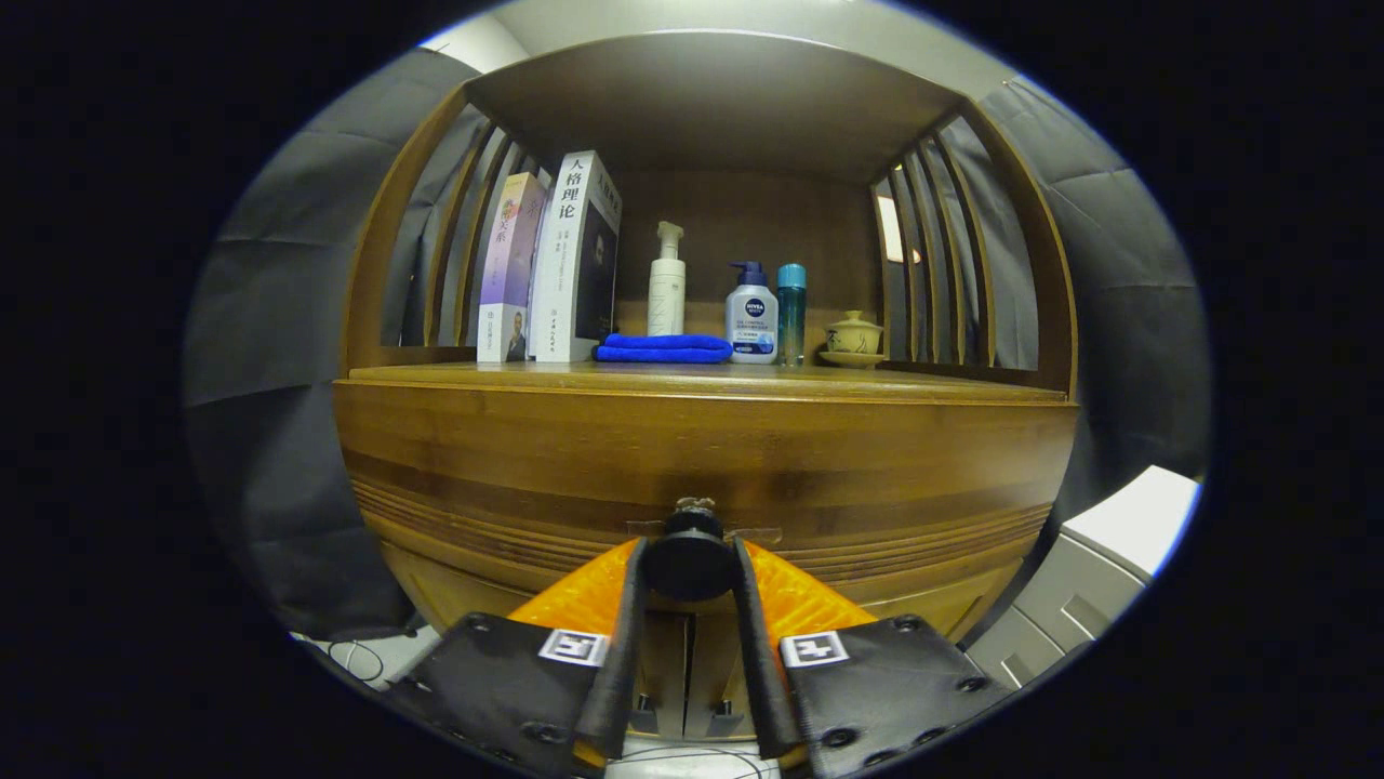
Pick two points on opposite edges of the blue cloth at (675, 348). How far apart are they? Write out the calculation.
True size: about 13.7 cm
Edge pixels: (596, 348), (731, 348)
Size in pixels = 731 - 596 = 135 px
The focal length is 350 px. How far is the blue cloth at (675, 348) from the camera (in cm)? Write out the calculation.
Depth = focal length * true size / size in pixels = 350 * 13.7 / 135 = 35.5 cm
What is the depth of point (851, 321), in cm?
42.9
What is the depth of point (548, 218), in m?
0.33
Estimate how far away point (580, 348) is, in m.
0.34
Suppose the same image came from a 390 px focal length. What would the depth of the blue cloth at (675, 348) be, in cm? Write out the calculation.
Depth = focal length * true size / size in pixels = 390 * 13.7 / 135 = 39.6 cm
